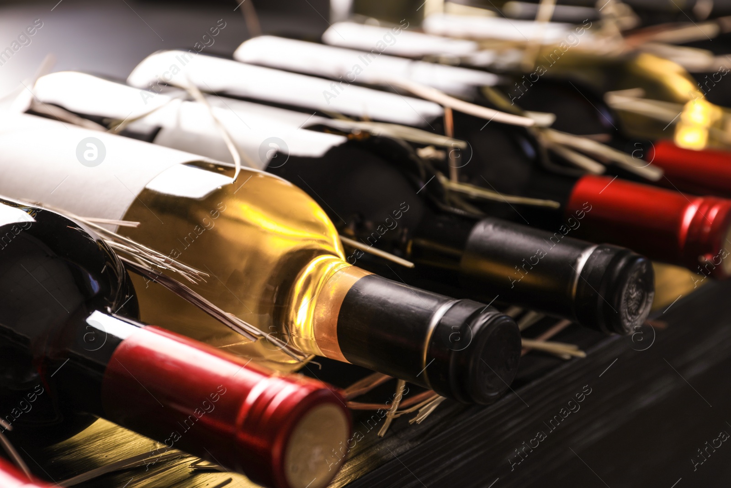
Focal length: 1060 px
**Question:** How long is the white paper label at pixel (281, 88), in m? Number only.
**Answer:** 0.131

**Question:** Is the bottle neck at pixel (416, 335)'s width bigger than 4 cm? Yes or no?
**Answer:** No

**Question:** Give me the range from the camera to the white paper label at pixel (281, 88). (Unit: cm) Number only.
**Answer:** 45.1

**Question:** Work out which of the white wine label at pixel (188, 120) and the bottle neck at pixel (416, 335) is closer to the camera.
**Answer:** bottle neck

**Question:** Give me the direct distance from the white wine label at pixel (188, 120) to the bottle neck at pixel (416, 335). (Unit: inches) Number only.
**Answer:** 6.0

